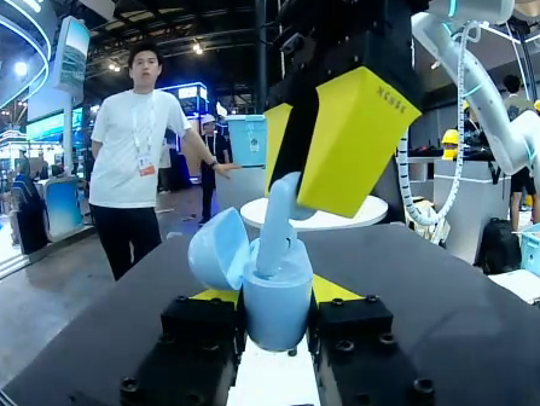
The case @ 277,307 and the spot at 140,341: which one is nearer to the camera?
the case @ 277,307
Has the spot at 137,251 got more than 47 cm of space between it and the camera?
yes
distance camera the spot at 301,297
8.9 cm
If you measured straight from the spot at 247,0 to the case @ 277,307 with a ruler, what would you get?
630.7 cm
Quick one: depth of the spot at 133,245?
113.3 cm
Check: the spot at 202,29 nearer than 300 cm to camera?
no
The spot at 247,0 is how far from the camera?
439.6 cm
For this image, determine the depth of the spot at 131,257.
113.1 cm
